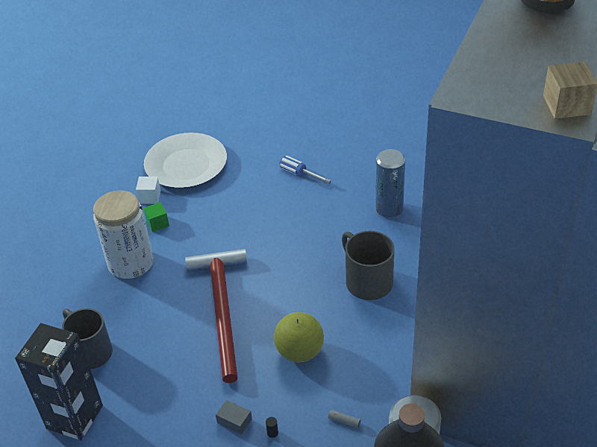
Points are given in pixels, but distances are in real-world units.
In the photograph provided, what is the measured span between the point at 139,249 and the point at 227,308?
19.4cm

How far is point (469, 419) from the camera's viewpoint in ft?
4.467

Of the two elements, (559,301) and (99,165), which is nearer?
(559,301)

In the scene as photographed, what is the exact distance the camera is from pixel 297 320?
1.486 m

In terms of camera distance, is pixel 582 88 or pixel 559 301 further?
pixel 559 301

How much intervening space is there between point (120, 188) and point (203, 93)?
340mm

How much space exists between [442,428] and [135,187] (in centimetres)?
80.7

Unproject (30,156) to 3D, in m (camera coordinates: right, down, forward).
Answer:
(-0.563, -0.141, 1.940)

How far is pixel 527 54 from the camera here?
41.59 inches

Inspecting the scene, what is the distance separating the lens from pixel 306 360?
1509 mm

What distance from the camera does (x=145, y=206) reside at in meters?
1.814

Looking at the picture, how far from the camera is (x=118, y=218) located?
1.576 metres

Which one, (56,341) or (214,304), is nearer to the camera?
(56,341)

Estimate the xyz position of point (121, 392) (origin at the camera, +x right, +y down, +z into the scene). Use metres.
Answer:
(-0.289, 0.277, 1.503)

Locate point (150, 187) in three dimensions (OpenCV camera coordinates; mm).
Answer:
(-289, -71, 1797)

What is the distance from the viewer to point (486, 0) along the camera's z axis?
1140 mm

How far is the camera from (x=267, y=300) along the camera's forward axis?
64.08 inches

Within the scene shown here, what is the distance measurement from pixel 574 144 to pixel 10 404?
3.296ft

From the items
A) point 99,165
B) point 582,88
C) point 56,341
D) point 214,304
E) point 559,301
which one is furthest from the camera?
point 99,165

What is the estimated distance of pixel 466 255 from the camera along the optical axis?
112.9 cm

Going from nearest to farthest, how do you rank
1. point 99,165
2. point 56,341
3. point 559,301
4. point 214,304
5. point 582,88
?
point 582,88 → point 559,301 → point 56,341 → point 214,304 → point 99,165

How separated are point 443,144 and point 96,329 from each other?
0.790 meters

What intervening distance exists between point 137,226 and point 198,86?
577 mm
